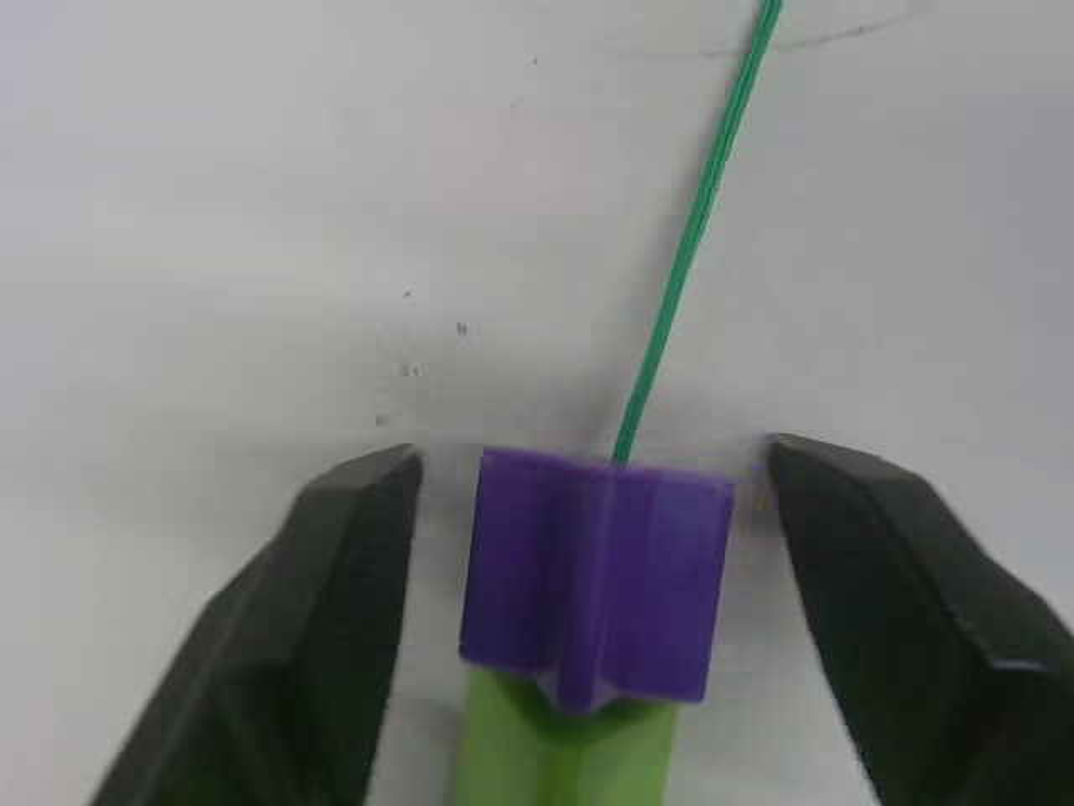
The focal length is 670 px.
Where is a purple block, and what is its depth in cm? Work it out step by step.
Position in the image: (594, 554)
Endpoints: (575, 715), (610, 464)
Apparent span = √((610 − 575)² + (715 − 464)²) = 253 px
Actual span ≈ 2.9 cm
Distance from the camera = focal length × actual span / apparent span = 670 × 2.9 / 253 = 7.7 cm
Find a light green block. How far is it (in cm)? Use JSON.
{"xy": [524, 754], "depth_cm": 8.3}
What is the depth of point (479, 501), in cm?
8.6
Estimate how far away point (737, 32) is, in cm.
10.3
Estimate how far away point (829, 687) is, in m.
0.085
